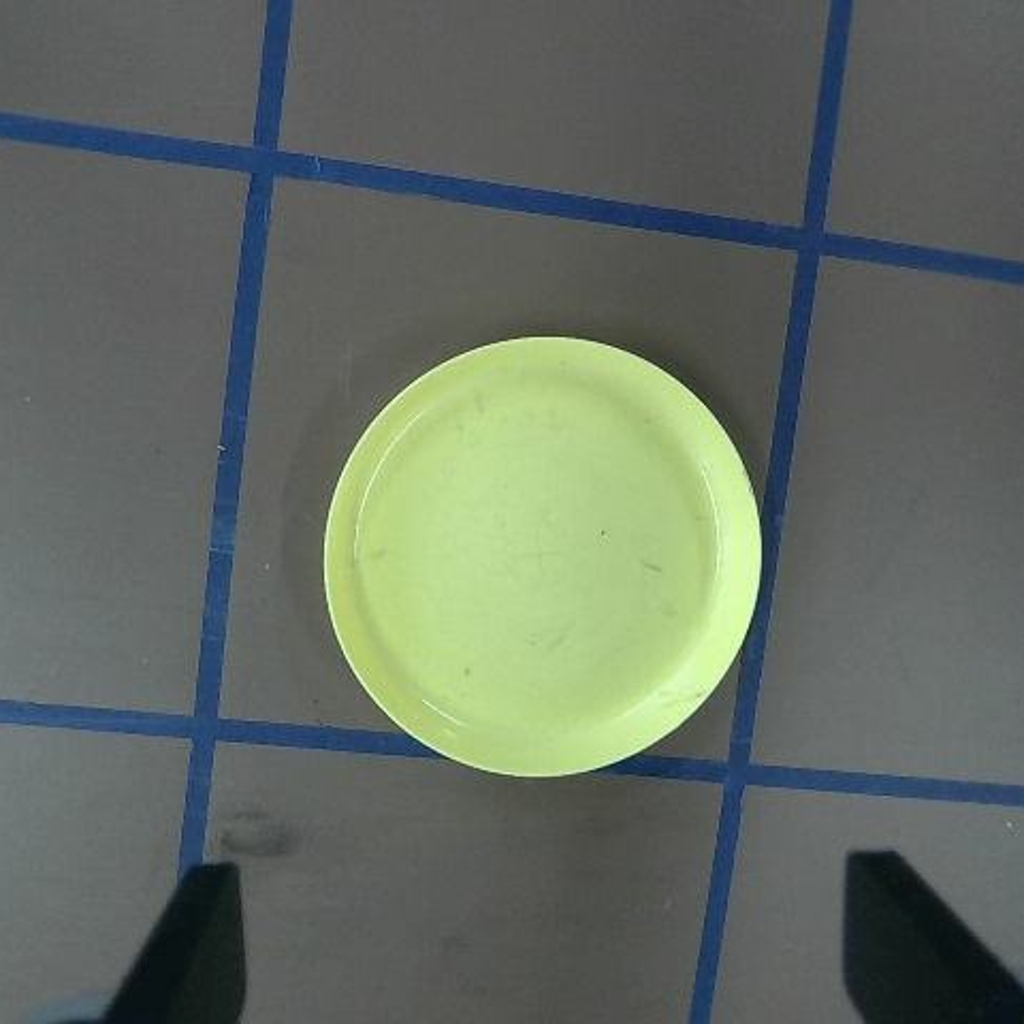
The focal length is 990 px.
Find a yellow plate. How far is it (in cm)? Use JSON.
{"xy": [545, 532], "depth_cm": 42.6}
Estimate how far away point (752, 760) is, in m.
0.449
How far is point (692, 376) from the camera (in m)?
0.429
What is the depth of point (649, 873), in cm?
44.9
